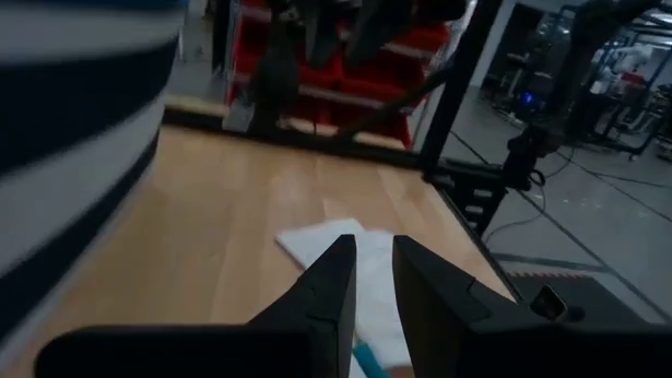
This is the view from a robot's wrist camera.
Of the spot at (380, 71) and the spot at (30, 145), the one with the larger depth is the spot at (380, 71).
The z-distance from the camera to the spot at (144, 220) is 42 cm.
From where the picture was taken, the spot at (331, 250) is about 9 cm away.
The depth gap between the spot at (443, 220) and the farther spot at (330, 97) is 144 cm.
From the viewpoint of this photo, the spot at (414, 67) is 214 cm away.
